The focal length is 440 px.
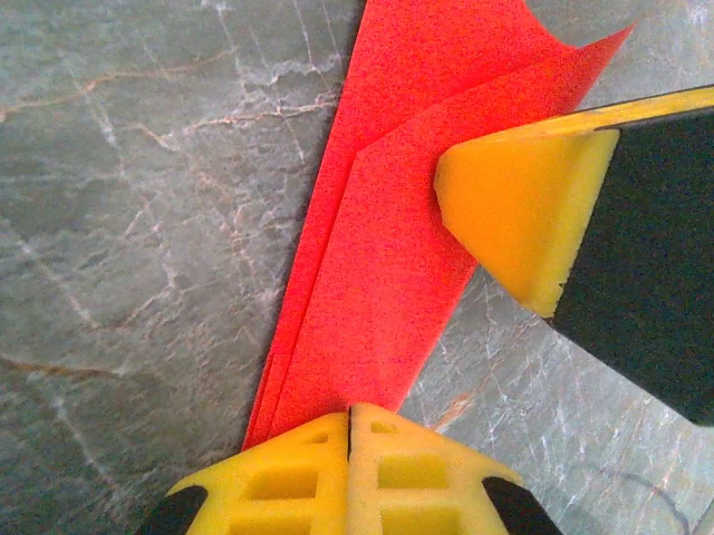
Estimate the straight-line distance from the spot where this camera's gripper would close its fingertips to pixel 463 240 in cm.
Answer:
4.7

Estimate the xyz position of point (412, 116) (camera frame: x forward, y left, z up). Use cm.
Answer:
(9.5, -1.3, 3.3)

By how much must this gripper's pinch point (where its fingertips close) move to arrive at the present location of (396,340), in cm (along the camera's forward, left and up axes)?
(0.7, -0.9, 1.8)

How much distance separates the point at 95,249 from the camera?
6.2 cm

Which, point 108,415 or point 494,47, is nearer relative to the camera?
point 108,415

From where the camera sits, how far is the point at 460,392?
0.396 ft

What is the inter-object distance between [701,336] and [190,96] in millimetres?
89

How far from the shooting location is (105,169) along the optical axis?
0.202 feet

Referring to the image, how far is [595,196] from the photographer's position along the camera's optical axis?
72 mm

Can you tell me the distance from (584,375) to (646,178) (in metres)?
0.13

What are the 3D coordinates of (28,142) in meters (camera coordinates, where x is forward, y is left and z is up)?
(0.056, 0.042, 0.016)

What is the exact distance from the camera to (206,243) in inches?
2.83

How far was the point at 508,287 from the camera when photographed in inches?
3.36

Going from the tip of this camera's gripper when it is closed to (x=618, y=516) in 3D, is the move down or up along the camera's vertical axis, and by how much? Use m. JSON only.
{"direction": "down", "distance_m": 0.088}

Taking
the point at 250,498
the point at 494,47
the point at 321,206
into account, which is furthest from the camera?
the point at 494,47

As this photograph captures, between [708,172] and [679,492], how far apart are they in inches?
12.57

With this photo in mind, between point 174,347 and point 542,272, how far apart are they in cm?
6.5

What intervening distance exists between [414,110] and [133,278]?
2.59 inches

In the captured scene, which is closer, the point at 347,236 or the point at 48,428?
the point at 48,428

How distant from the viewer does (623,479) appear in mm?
214

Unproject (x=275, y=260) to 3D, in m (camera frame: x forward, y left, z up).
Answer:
(0.080, 0.014, 0.002)

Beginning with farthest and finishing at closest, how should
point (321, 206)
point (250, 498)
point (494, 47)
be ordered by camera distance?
point (494, 47), point (321, 206), point (250, 498)

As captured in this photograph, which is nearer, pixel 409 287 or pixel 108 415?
pixel 108 415

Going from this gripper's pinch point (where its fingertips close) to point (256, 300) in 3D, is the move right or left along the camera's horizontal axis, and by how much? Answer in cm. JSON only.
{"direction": "left", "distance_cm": 1.8}

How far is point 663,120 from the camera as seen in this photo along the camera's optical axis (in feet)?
0.21

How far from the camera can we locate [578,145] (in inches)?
2.80

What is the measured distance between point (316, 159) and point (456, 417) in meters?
0.08
